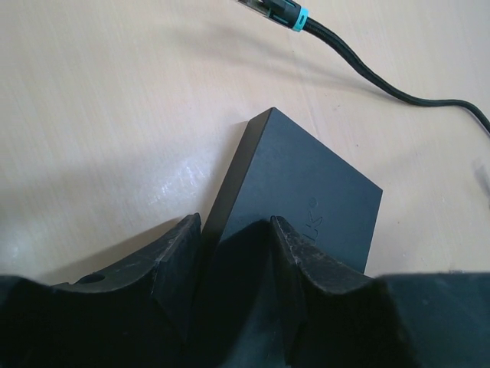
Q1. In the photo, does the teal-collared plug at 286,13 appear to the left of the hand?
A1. No.

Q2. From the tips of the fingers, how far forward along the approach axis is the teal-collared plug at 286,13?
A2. 7.8 cm.

